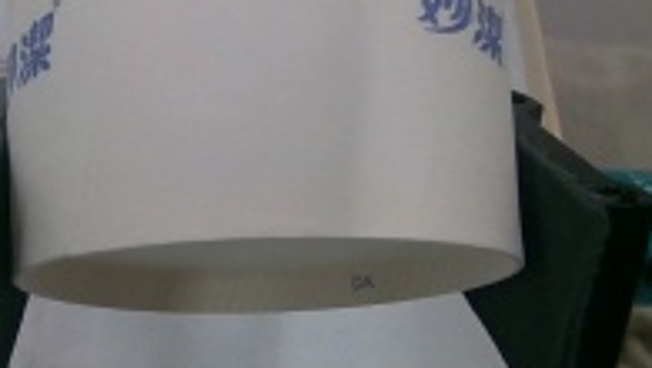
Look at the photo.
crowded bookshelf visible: No.
cup (x, y): (259, 38)
point (499, 249) depth from viewpoint (centimeters): 6.9
